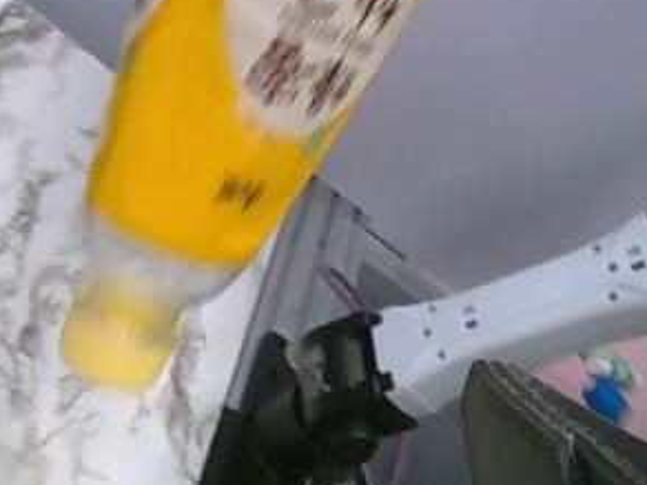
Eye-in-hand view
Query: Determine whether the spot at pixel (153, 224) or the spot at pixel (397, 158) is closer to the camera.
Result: the spot at pixel (153, 224)
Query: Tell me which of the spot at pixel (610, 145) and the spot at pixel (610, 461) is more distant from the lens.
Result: the spot at pixel (610, 145)
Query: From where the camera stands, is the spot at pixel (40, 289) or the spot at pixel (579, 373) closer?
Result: the spot at pixel (40, 289)
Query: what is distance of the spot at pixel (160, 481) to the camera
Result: ~0.656 m
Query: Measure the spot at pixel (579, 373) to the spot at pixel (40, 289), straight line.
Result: ~0.647 m
